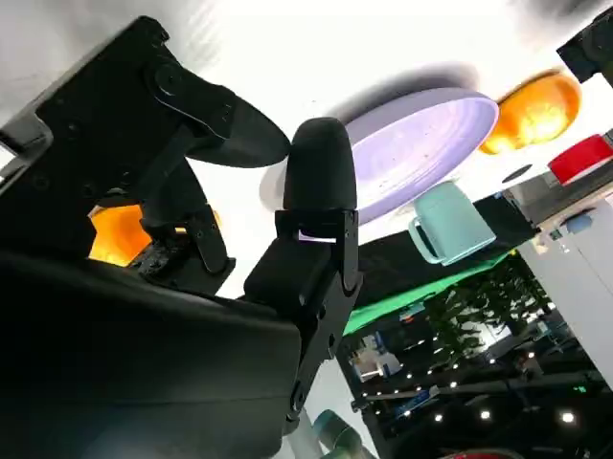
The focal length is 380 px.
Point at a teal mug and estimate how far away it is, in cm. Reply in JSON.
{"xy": [450, 224], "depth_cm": 48.1}
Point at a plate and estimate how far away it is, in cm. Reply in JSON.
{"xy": [421, 144], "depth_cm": 33.9}
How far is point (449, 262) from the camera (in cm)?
49.1
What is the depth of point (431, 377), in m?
4.006
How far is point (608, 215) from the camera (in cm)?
201.6
